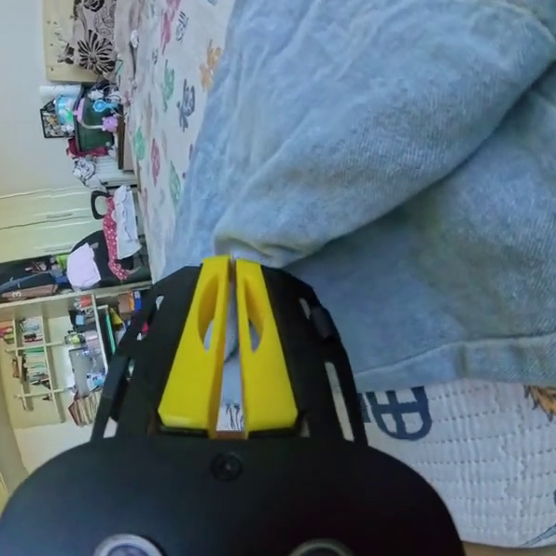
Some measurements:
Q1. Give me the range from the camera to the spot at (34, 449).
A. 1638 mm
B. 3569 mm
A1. A

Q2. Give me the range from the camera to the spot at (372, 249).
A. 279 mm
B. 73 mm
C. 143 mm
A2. C

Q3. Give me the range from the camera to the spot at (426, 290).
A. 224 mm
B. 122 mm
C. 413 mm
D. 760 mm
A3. B

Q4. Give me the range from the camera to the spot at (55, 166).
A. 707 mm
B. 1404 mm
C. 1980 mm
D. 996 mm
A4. C

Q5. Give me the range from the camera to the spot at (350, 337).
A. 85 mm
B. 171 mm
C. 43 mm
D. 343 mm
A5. B

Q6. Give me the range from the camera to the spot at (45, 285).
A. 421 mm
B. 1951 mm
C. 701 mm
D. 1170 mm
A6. B

